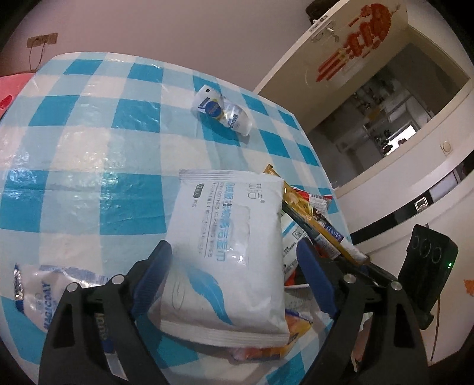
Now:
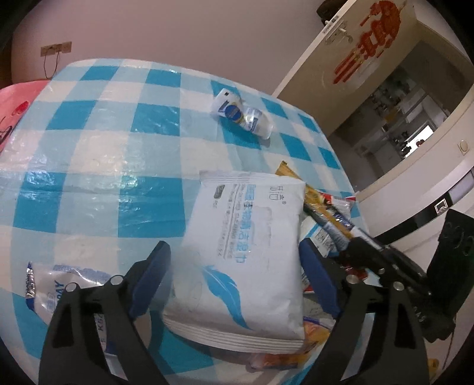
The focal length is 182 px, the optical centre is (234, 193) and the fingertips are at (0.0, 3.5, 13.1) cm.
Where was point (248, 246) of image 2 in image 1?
[227, 244]
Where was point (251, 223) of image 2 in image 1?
[230, 222]
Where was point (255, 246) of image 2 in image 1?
[235, 244]
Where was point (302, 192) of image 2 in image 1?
[281, 189]
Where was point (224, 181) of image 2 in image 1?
[203, 180]
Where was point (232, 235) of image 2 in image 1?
[212, 234]
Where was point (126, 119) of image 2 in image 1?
[108, 114]
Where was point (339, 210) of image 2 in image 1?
[316, 208]
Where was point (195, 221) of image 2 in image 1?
[175, 219]
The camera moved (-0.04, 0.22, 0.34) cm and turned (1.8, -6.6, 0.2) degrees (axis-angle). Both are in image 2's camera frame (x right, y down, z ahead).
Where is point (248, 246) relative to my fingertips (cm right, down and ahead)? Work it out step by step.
Match in image 1: (227, 244)
Lens distortion: small
Corrected for the turn = (227, 244) rotated by (-1.8, 6.6, -0.2) degrees = (248, 250)
Disparity in y = 250 - 246 = 4 px, too small to triangulate
Estimated depth: about 11.2 cm
Right of the camera = (x - centre x) * depth / focal length = (248 - 234) * 11.2 / 182 = 0.9 cm
Down from the camera = (y - centre y) * depth / focal length = (246 - 193) * 11.2 / 182 = 3.3 cm
Offset = (right, down, depth) - fingertips = (0.9, 3.3, 11.2) - (0.0, 3.5, 13.1) = (0.9, -0.2, -1.9) cm
Would closing now pinch that exact spot? yes
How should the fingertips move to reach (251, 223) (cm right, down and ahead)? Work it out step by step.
Match in image 1: (230, 222)
Lens distortion: small
Corrected for the turn = (230, 222) rotated by (-1.8, 6.6, -0.2) degrees = (251, 228)
Disparity in y = 228 - 223 = 5 px, too small to triangulate
Estimated depth: about 12.2 cm
Right of the camera = (x - centre x) * depth / focal length = (251 - 234) * 12.2 / 182 = 1.1 cm
Down from the camera = (y - centre y) * depth / focal length = (223 - 193) * 12.2 / 182 = 2.0 cm
Offset = (right, down, depth) - fingertips = (1.1, 2.0, 12.2) - (0.0, 3.5, 13.1) = (1.1, -1.5, -0.9) cm
Would closing now pinch that exact spot? maybe
